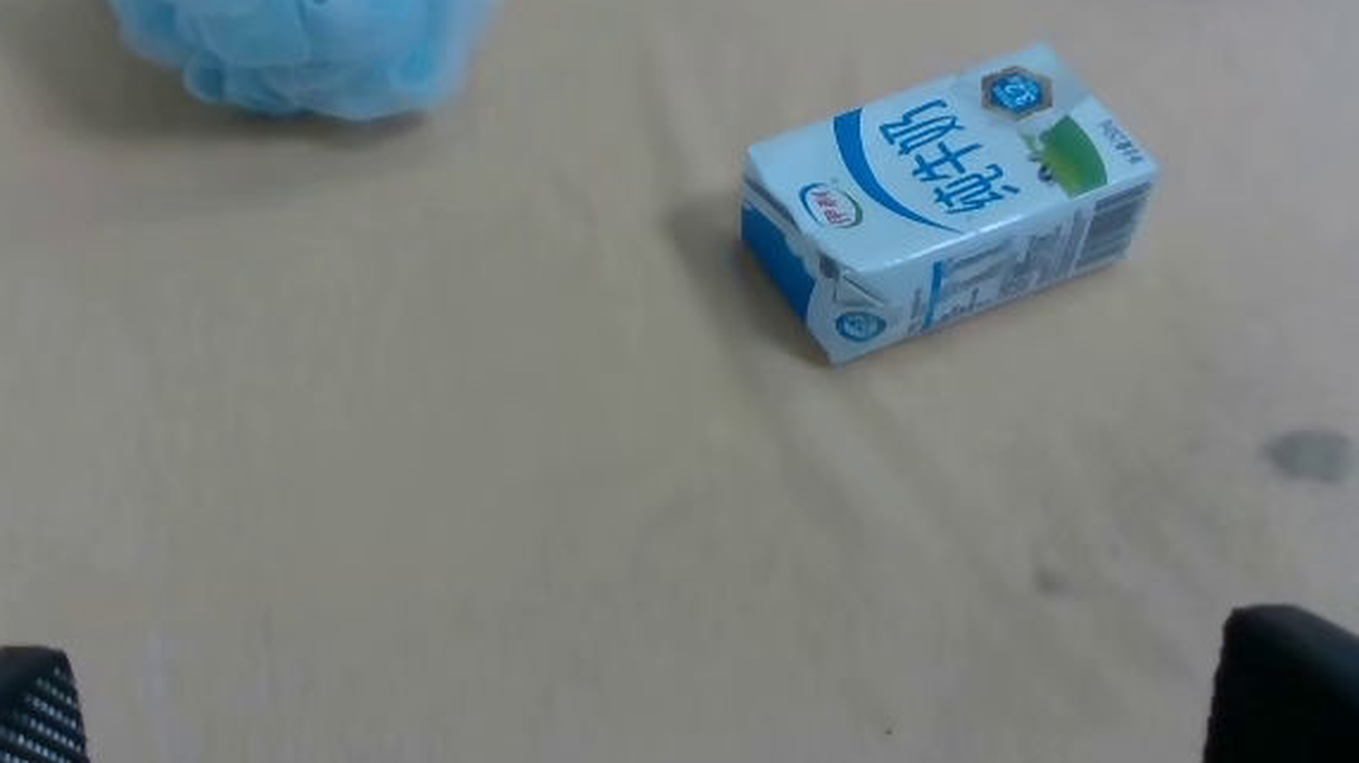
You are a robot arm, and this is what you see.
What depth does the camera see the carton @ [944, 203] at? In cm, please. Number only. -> 43.0
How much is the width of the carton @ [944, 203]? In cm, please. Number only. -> 7.2
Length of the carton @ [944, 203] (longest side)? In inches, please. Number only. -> 4.5
